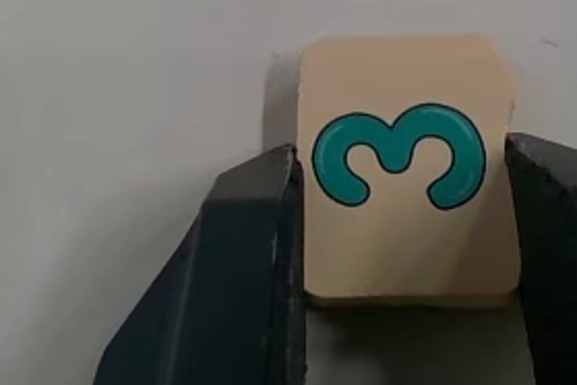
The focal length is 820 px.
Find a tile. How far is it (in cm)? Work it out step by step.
Pixel: (402, 114)
Edges: (404, 38), (411, 301)
Apparent span = sqrt((411 - 404)^2 + (301 - 38)^2) = 263 px
True span ≈ 3.3 cm
Distance from the camera = focal length * true span / apparent span = 820 * 3.3 / 263 = 10.3 cm
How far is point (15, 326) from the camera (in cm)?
9.5
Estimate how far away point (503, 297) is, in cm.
9.3
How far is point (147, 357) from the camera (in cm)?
6.6
